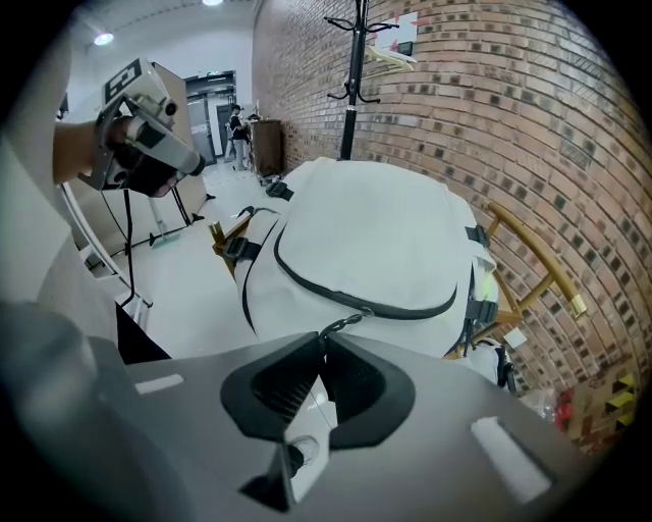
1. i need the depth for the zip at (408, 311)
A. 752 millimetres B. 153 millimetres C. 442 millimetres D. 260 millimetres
B. 153 millimetres
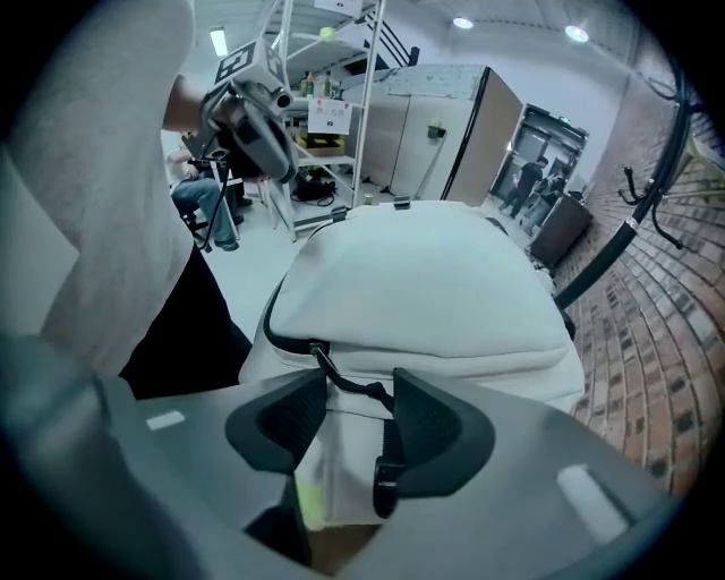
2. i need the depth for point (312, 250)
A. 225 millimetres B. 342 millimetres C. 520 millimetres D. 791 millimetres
A. 225 millimetres
